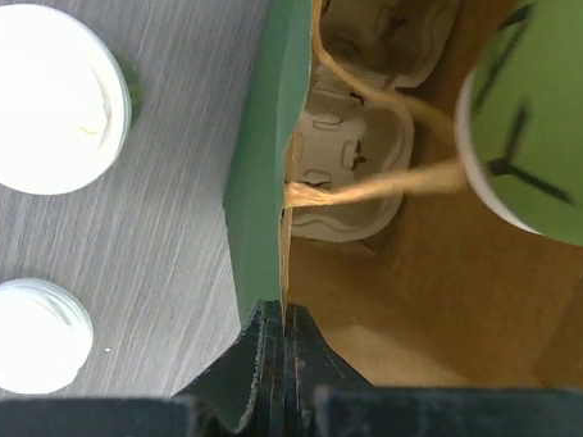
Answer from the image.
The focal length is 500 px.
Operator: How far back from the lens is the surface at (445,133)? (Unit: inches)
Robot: 11.7
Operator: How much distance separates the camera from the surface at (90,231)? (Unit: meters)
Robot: 0.380
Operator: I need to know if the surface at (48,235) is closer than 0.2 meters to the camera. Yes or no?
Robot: no
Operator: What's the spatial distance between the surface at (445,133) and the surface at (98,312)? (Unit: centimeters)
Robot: 29.3
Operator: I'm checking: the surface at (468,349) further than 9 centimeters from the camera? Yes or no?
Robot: yes
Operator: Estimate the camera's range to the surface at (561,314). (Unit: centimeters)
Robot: 17.5
